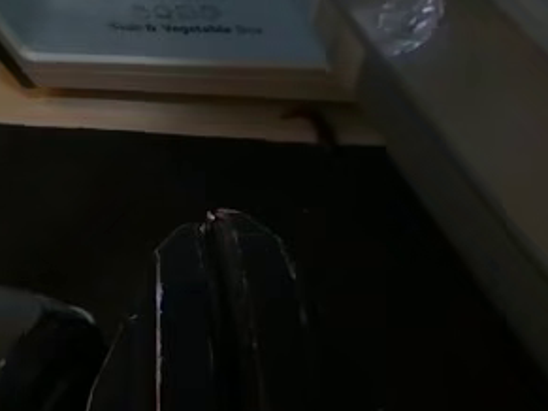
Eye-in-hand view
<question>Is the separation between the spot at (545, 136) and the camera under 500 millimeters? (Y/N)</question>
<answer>Y</answer>
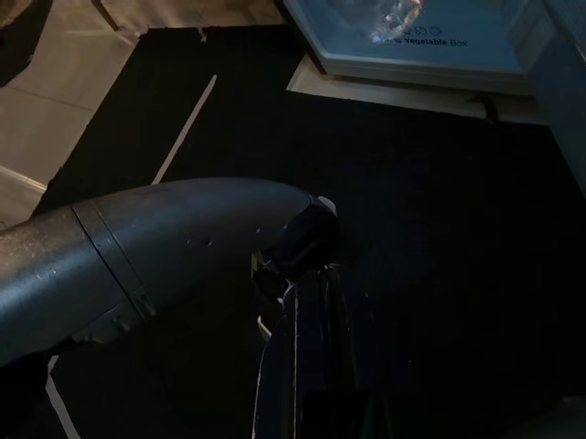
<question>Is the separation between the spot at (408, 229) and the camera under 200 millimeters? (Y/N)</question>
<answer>N</answer>
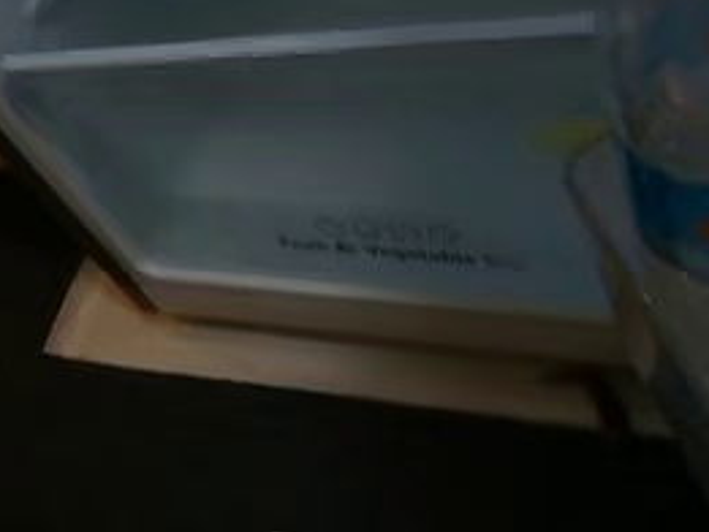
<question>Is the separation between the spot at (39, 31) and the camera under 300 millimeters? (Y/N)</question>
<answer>N</answer>
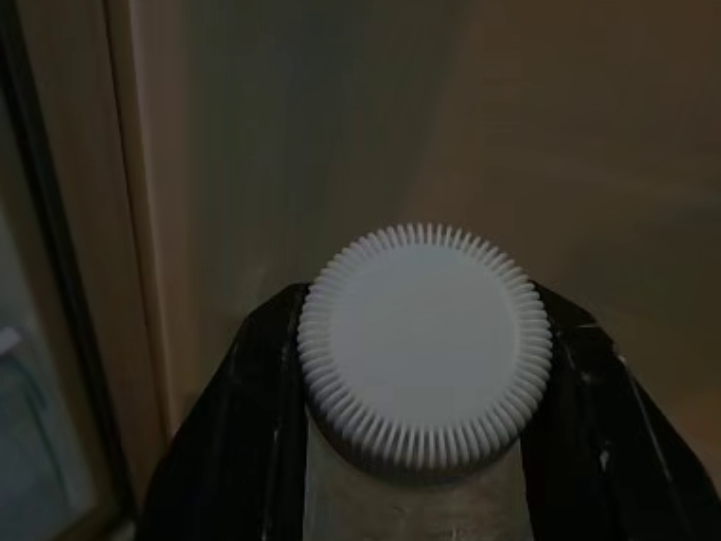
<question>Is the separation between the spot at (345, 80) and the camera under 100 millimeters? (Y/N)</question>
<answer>N</answer>
